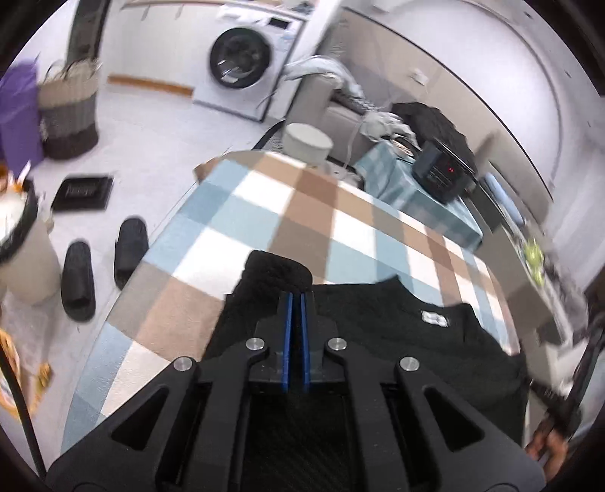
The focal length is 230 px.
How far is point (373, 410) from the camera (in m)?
0.047
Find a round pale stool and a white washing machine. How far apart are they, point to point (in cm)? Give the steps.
Round pale stool: pixel (306, 144), depth ≈ 121.2 cm
White washing machine: pixel (246, 61), depth ≈ 132.3 cm
Gap across the image ≈ 89.6 cm
Depth gap = 132.3 − 121.2 = 11.1 cm
Total distance = √(gap across the image² + depth gap²) = √(89.6² + 11.1²) = 90.3 cm
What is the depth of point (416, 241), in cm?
36.7
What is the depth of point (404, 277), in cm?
28.8
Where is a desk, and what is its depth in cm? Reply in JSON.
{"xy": [265, 212], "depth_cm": 26.5}
